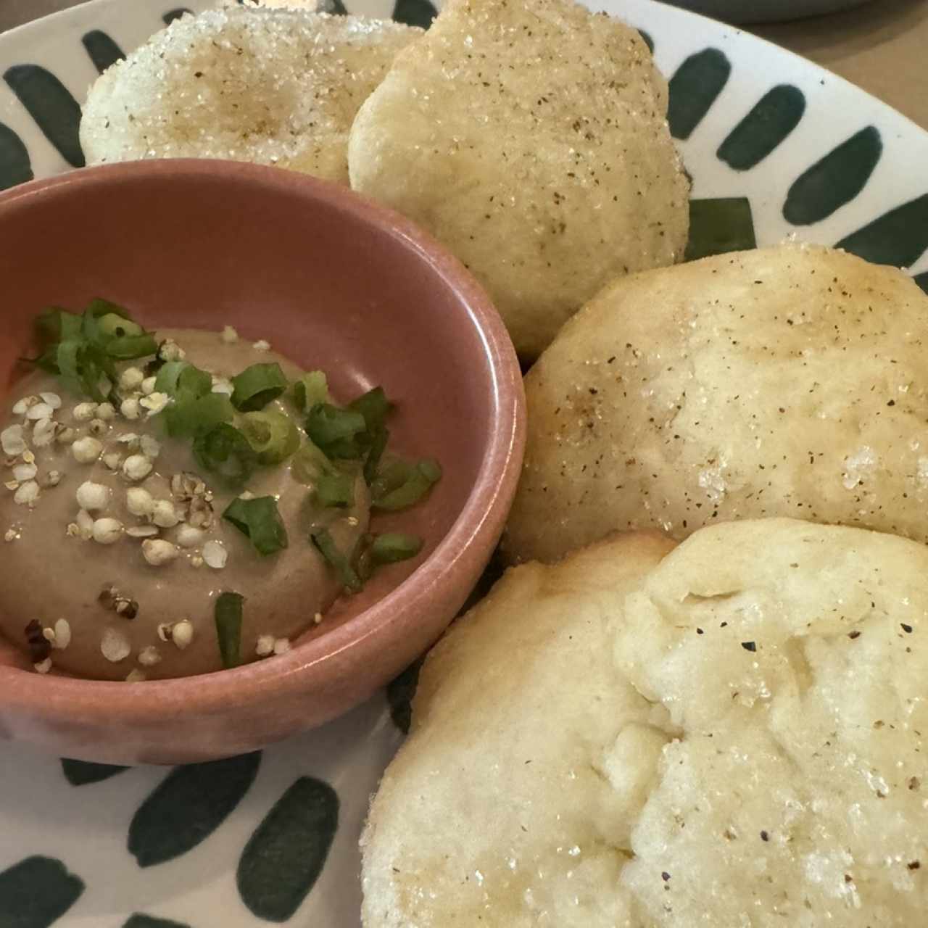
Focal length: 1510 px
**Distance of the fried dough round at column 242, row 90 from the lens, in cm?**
It's roughly 31.0 centimetres from the lens.

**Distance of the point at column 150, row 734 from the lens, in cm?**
It's roughly 22.2 centimetres from the lens.

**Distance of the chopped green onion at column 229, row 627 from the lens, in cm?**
It's roughly 24.7 centimetres from the lens.

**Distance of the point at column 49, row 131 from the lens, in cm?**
It's roughly 34.3 centimetres from the lens.

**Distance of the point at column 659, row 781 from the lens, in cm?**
It's roughly 21.4 centimetres from the lens.

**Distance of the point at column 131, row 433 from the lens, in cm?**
It's roughly 25.7 centimetres from the lens.

